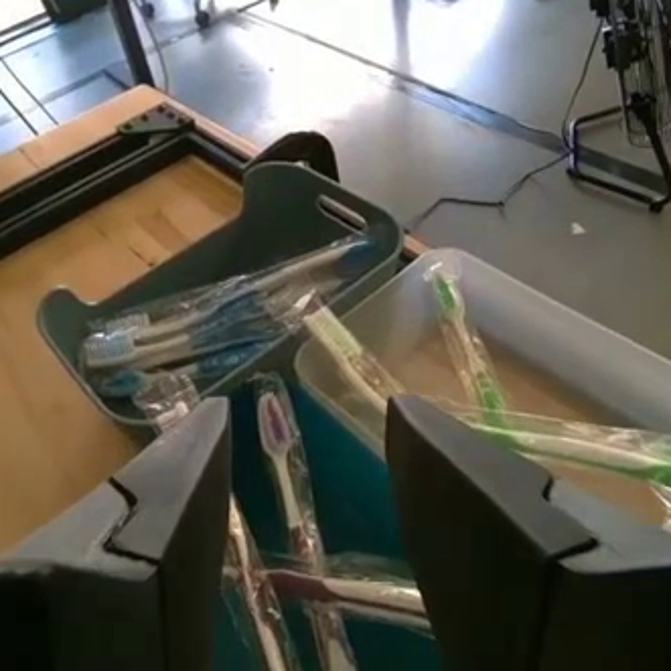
### Camera view: the white bin seen at column 568, row 398 left or right of the gripper?
Right.

### What forward advance puts the fingertips level with the white bin seen at column 568, row 398? A rough figure will do. Write numbers in words.
Nine inches.

### How far forward of the tool tip is the grey bin seen at column 203, row 327, along the tool axis? A rough figure will do. Write numbers in words.
Eleven inches.

### Should the TCP slide left or right to align with the grey bin seen at column 203, row 327?
Left.

